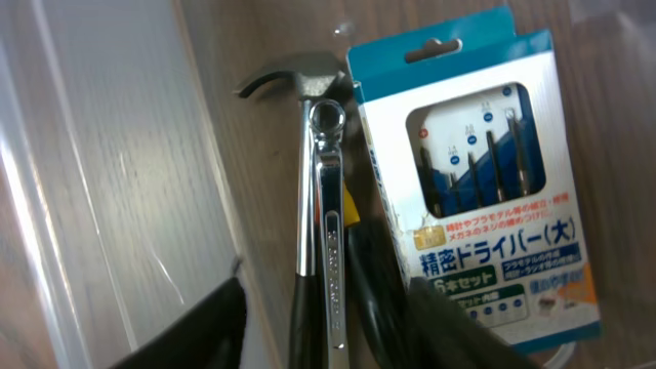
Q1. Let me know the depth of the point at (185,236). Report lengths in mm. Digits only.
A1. 174

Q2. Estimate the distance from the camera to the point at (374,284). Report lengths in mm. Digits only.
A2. 146

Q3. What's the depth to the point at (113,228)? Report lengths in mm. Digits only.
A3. 176

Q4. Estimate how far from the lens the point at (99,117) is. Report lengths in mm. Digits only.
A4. 175

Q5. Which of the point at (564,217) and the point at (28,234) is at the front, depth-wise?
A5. point at (564,217)

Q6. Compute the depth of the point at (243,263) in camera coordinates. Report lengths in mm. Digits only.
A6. 174

